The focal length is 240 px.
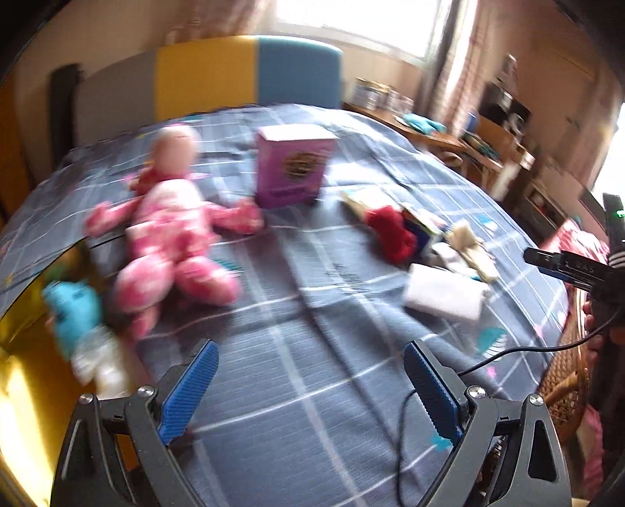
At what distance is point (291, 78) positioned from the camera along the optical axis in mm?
701

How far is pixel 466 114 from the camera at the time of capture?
3.759 feet

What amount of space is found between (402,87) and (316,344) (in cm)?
166.7

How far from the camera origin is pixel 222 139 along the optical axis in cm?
52.7

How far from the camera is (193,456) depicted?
0.137 meters

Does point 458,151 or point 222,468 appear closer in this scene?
point 222,468

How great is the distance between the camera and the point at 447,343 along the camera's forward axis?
224 millimetres

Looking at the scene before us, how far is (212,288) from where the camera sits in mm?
201

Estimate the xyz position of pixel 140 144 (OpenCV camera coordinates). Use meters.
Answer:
(-0.463, -0.346, 0.460)

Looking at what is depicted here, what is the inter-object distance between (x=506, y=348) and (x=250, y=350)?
33.0 cm

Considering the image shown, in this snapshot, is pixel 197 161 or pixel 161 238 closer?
pixel 161 238

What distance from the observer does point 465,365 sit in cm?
20.4

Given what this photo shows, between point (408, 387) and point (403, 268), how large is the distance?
0.168 meters

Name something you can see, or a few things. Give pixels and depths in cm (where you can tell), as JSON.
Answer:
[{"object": "white foam block", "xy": [445, 293], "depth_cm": 24.8}, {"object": "pink plush doll", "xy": [172, 230], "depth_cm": 19.9}, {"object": "purple box", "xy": [293, 168], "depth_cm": 31.2}, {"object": "blue toy", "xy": [74, 312]}]

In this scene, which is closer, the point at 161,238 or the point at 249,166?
the point at 161,238

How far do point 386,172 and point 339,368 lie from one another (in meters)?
0.466

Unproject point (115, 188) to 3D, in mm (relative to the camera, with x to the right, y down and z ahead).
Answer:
(-415, -178, 361)

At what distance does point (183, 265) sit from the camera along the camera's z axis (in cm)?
20.2
